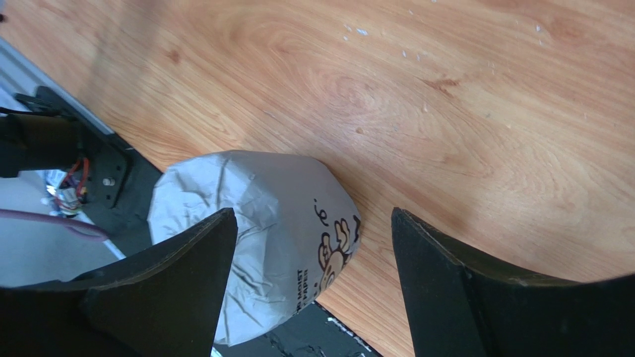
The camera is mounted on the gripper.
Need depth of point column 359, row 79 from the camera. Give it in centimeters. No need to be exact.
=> Approx. 25 centimeters.
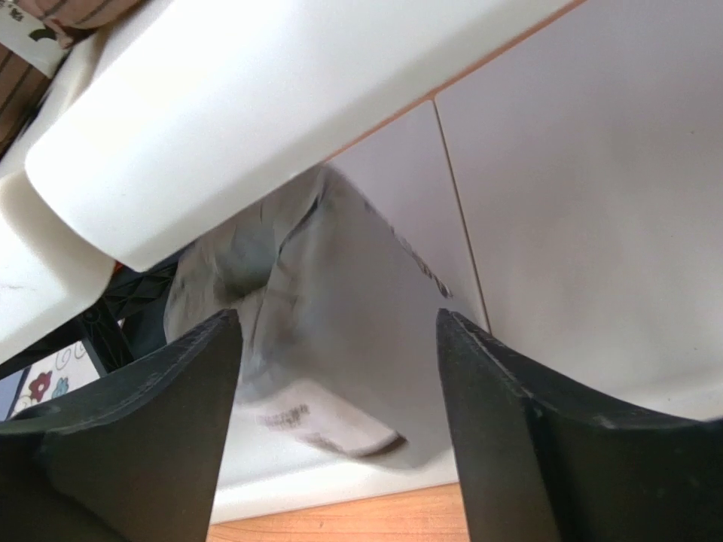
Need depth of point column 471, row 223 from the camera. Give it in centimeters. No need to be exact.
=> Approx. 28 centimeters.
